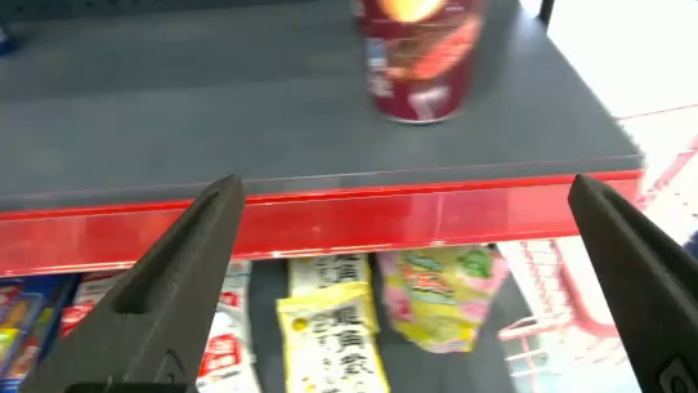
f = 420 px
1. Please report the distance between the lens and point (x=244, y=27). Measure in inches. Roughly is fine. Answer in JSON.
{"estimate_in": 16}
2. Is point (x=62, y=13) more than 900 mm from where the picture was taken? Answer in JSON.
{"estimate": false}
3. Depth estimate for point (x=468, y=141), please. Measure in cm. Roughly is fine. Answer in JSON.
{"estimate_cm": 25}
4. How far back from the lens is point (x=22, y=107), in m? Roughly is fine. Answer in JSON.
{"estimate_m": 0.33}
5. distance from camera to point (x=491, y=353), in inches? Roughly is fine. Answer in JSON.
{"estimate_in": 22}
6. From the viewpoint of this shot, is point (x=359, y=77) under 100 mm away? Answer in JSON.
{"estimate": false}
